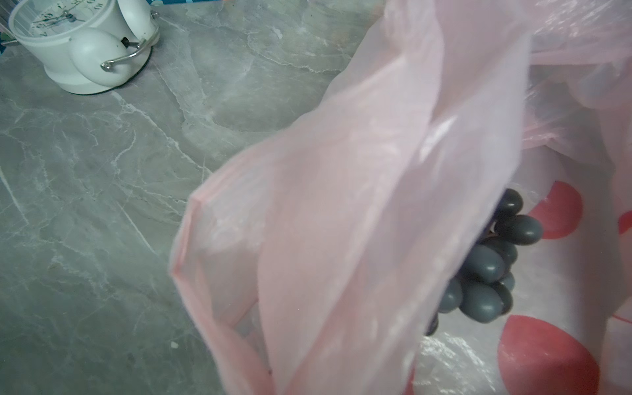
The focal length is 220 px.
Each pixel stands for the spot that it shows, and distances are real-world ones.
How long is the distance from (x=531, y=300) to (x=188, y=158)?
0.299 metres

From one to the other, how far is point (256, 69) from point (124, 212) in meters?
0.195

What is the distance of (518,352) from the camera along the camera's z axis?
0.145 m

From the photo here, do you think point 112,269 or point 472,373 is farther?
point 112,269

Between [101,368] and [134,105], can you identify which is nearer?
[101,368]

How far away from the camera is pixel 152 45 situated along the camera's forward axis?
0.882ft

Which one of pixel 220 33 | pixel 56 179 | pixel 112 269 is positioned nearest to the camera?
pixel 112 269

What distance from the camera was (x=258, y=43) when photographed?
276 mm

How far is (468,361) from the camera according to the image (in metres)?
0.144

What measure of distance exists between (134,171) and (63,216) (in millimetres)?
68

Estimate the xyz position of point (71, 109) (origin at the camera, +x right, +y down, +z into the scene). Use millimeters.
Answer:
(-263, -96, 249)

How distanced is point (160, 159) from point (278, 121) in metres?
0.121

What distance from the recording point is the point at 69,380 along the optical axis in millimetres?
152

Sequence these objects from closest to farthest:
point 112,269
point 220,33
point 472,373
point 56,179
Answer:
1. point 472,373
2. point 112,269
3. point 56,179
4. point 220,33

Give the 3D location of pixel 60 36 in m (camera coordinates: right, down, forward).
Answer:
(-0.233, -0.146, 0.210)

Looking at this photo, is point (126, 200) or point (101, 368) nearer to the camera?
point (101, 368)

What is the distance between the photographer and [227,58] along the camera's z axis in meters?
0.268

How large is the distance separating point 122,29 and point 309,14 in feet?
0.713

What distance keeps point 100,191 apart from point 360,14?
1.160 ft

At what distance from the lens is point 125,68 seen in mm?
237

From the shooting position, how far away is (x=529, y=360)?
143mm

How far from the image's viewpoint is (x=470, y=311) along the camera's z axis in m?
0.112

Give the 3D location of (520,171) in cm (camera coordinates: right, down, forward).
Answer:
(18.9, -2.3, 19.2)
